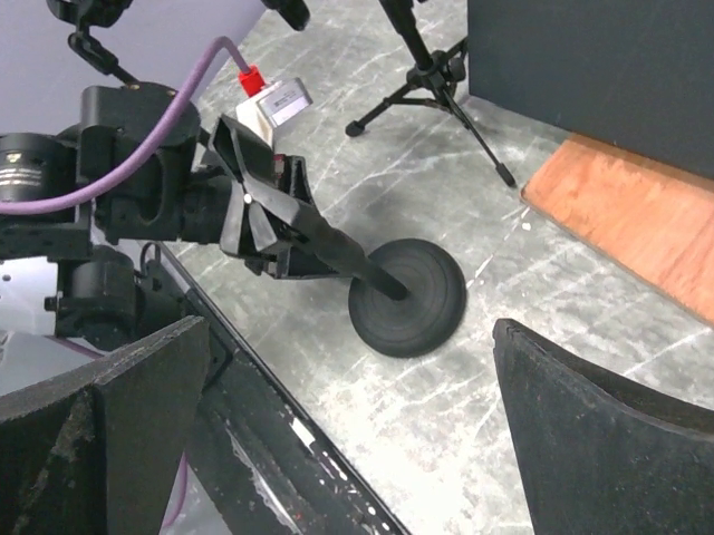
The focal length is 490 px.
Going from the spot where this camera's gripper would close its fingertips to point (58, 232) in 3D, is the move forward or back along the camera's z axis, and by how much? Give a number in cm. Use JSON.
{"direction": "forward", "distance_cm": 16.7}

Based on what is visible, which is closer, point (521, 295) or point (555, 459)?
point (555, 459)

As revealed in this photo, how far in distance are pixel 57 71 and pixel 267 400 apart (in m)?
0.500

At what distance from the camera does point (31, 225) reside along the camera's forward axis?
30.8 centimetres

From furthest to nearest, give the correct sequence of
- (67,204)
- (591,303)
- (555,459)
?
(591,303), (67,204), (555,459)

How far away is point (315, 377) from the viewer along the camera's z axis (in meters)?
0.463

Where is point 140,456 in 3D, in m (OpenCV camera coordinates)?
(-0.047, 0.041, 0.106)

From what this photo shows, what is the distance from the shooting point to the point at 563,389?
0.307 ft

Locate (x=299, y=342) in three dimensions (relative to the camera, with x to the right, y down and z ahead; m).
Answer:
(-0.057, 0.075, 0.484)

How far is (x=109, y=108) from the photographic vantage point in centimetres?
28.6

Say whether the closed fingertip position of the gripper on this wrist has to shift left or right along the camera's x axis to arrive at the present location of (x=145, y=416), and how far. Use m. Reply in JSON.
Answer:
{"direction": "left", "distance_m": 0.044}

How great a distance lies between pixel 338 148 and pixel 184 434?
45.0 cm

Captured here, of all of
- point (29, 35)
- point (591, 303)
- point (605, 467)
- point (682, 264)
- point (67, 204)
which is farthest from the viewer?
point (29, 35)

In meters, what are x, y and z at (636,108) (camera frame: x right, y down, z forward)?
(0.200, -0.114, 0.339)

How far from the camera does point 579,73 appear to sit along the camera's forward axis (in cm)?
35.3

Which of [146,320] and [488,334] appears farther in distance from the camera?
[146,320]

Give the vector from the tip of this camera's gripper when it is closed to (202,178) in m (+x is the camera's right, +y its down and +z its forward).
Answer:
(-0.113, -0.085, 0.216)

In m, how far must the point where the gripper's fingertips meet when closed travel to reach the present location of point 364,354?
0.303

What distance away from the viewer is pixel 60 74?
0.620m

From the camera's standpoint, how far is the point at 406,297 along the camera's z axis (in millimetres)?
428

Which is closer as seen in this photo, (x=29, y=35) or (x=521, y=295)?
(x=521, y=295)

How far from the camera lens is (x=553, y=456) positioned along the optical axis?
3.88 inches

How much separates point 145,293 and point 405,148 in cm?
31.3

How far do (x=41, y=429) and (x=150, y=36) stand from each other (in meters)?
0.709

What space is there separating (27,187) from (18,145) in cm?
3.2

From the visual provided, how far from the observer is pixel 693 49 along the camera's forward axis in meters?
0.287

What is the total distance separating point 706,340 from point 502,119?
0.254 metres
